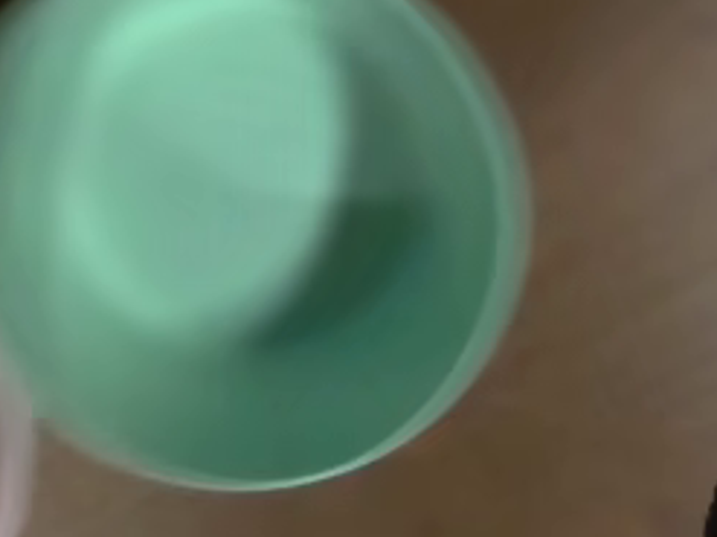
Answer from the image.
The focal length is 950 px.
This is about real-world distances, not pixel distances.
Operator: Please compute the straight-line distance between the spot at (552, 271) and the spot at (474, 219).
Robot: about 0.023m
Operator: How far away from the viewer does the spot at (474, 219) sit?
Robot: about 0.233m
Operator: Estimate depth: the spot at (117, 94).
Robot: about 0.225m
Operator: If you measured straight from the spot at (375, 314) to the spot at (651, 404) with a ruler, what would you get?
Robot: about 0.071m
Operator: How far off is the spot at (82, 372) from whoever took this picture?
Robot: about 0.239m
Operator: What distance is the spot at (552, 271) from the camera at?
Robot: about 0.239m
